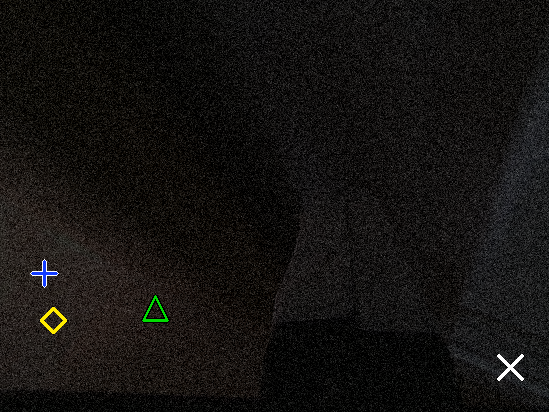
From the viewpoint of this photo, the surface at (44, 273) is 107.5 centimeters away.
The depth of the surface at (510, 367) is 58.8 centimeters.
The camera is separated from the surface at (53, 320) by 98.5 centimeters.
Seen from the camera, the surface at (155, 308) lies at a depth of 91.6 centimeters.
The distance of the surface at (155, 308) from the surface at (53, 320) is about 28.5 centimeters.
